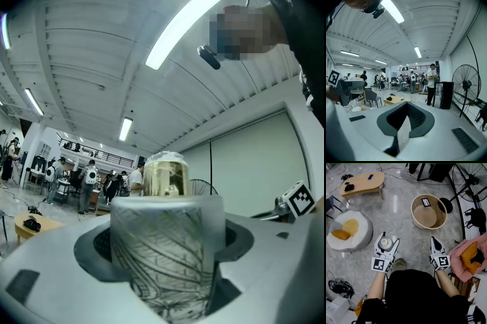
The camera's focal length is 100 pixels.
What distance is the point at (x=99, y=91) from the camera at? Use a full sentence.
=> The point at (x=99, y=91) lies at roughly 1.57 m from the camera.
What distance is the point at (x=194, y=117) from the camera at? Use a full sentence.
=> The point at (x=194, y=117) lies at roughly 2.03 m from the camera.
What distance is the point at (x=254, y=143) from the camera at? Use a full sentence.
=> The point at (x=254, y=143) lies at roughly 1.25 m from the camera.
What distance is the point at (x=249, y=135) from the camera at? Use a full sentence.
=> The point at (x=249, y=135) lies at roughly 1.35 m from the camera.
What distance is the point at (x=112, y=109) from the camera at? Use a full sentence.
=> The point at (x=112, y=109) lies at roughly 2.10 m from the camera.
